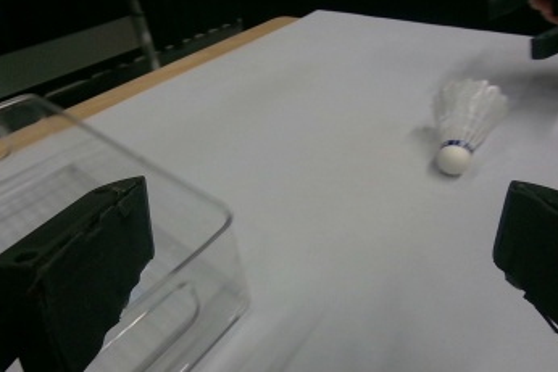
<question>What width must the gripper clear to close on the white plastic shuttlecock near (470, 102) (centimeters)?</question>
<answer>About 4.7 centimeters.</answer>
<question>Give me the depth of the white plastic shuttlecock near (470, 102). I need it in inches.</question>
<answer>About 11.7 inches.</answer>
